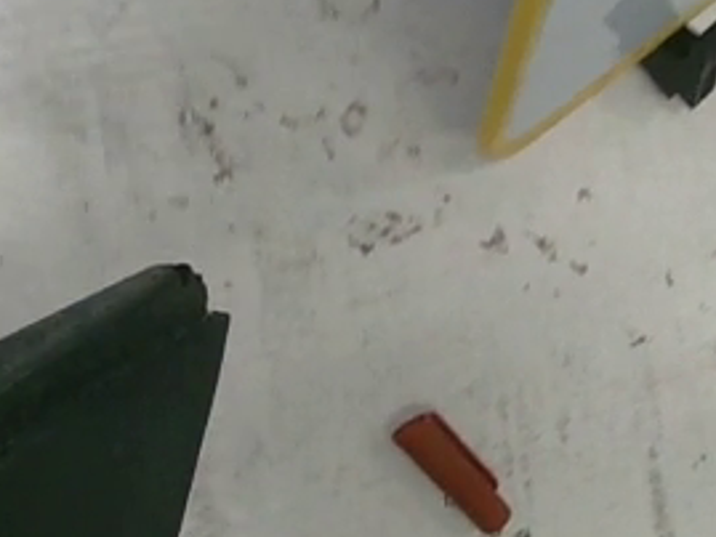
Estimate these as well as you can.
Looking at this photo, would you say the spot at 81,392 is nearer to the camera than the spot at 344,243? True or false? true
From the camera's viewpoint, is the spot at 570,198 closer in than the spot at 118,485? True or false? false
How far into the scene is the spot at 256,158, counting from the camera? 31.7 cm
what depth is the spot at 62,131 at 30.1 cm
